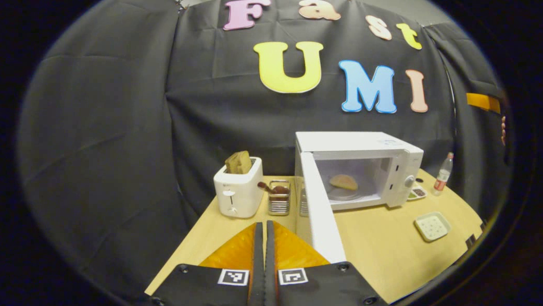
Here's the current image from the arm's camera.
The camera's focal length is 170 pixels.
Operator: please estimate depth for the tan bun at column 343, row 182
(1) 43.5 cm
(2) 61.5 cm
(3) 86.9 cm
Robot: 2
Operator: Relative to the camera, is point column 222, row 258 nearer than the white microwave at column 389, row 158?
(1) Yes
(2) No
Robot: 1
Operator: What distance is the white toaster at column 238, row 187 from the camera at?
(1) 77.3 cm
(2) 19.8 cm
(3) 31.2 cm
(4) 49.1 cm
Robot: 4
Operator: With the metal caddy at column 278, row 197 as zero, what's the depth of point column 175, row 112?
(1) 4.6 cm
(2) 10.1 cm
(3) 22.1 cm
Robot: 3
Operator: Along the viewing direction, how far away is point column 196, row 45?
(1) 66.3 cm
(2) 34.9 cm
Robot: 1
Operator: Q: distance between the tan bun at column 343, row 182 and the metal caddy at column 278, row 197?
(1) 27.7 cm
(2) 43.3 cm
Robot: 1
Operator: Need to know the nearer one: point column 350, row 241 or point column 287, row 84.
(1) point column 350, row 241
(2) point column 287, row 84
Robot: 1
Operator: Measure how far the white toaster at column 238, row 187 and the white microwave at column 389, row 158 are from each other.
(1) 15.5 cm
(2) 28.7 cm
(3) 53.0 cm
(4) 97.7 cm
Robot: 3
